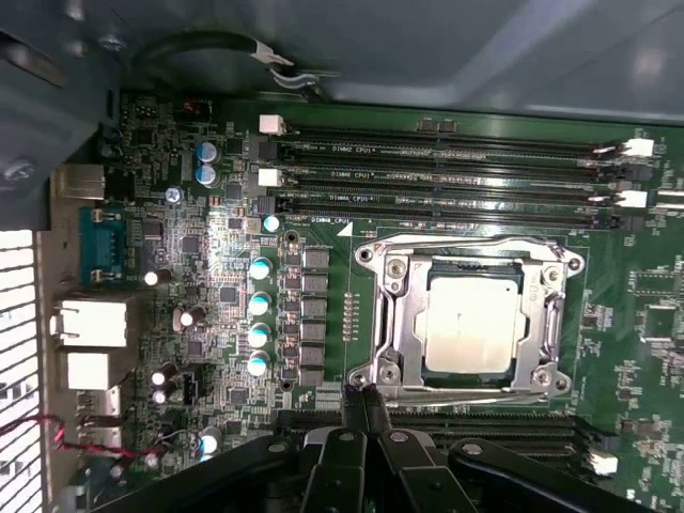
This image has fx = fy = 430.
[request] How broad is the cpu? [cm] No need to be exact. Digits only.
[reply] 4
